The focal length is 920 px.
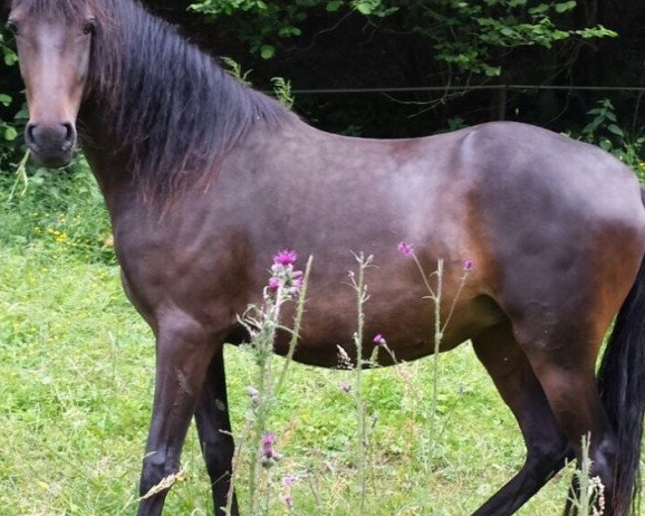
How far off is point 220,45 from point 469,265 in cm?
726

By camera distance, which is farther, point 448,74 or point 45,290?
point 448,74

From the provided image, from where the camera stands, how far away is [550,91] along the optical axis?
924cm

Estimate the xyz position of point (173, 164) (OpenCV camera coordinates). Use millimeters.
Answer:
(-453, -283, 2803)

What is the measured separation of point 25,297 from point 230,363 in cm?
137

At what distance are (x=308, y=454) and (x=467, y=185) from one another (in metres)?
1.54

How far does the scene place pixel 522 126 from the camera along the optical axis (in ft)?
9.22

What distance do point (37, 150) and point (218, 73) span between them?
71cm

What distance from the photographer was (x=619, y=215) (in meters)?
2.64

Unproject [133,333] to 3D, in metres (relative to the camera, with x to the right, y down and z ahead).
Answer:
(-0.99, 0.40, 4.83)

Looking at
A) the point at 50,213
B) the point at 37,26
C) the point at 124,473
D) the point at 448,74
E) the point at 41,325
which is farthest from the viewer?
the point at 448,74

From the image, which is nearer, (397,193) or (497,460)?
(397,193)

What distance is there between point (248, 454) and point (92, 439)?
2270mm

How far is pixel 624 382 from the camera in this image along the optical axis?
112 inches

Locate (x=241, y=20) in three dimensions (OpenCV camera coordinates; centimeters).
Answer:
(-70, -205, 795)

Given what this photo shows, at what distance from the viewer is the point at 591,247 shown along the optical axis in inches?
103

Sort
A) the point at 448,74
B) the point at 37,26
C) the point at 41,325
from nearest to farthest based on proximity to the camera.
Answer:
the point at 37,26 < the point at 41,325 < the point at 448,74

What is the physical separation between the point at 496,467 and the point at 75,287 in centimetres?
277

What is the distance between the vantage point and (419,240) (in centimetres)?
271

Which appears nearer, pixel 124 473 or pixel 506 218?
pixel 506 218

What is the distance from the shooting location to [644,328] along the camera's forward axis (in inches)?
111

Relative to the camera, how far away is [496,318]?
111 inches

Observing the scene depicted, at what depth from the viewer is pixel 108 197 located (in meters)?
2.88
